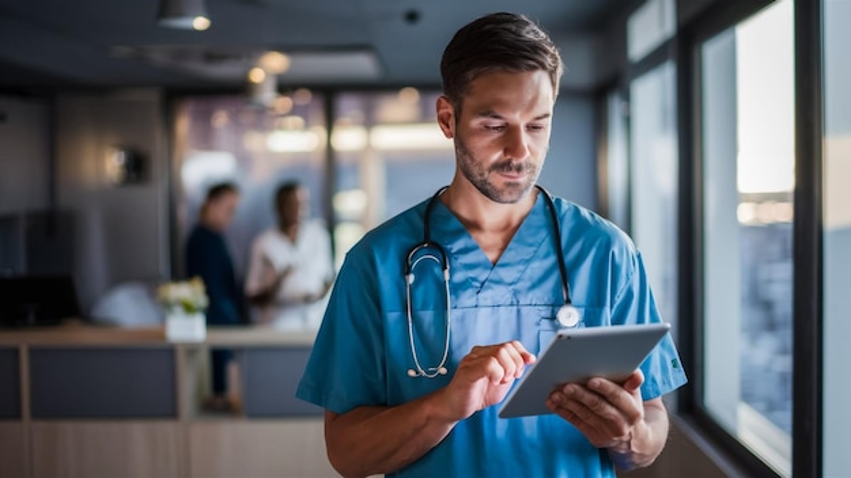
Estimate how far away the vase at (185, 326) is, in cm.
376.2
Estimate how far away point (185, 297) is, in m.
3.77
